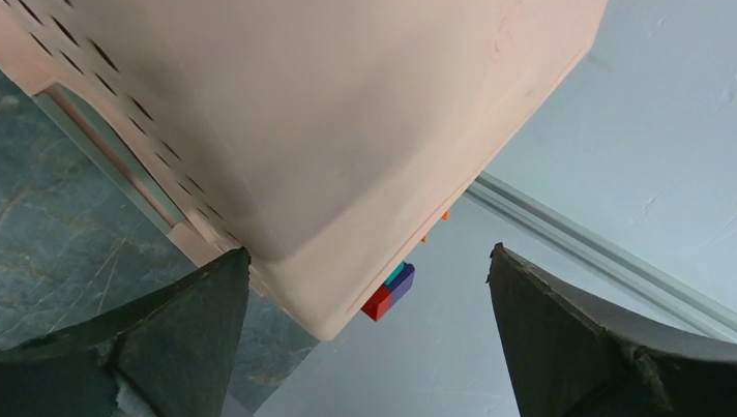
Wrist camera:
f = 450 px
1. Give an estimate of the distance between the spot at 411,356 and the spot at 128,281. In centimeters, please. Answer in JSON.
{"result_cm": 33.2}
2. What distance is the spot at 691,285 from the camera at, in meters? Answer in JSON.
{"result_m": 0.459}
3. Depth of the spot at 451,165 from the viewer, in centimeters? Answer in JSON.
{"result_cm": 21.1}
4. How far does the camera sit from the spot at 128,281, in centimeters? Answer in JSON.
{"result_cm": 20.9}
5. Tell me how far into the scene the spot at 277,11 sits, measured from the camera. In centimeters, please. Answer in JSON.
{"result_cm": 10.1}
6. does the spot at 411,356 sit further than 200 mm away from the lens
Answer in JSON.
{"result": true}
